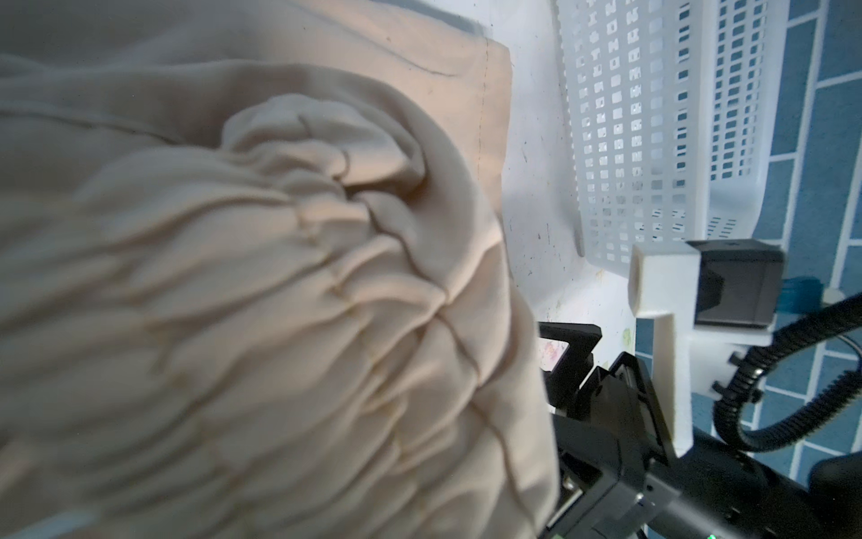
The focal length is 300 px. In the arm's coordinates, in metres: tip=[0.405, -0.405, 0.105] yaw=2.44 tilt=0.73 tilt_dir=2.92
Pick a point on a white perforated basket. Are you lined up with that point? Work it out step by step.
White perforated basket: at (675, 66)
Where the gripper would land if lowered straight down: (318, 378)
Offset right in the image: about 0.218 m
Offset up in the image: about 0.173 m
Image right, in the arm's axes = (cos(yaw), sin(yaw)) = (cos(2.44), sin(2.44)) = (-0.764, 0.645)
Image up, in the arm's axes = (-sin(yaw), cos(yaw)) = (-0.645, -0.764)
Move = offset right * image right + offset up * image up = 0.218 * (-0.764, 0.645) + 0.173 * (-0.645, -0.764) = (-0.278, 0.008) m
Goal = tip + move = (0.405, -0.405) + (-0.278, 0.008) = (0.127, -0.397) m
Length of the move = sqrt((-0.278)^2 + 0.008^2) = 0.278 m
Lined up (within 0.02 m)? 0.278 >= 0.02, so no
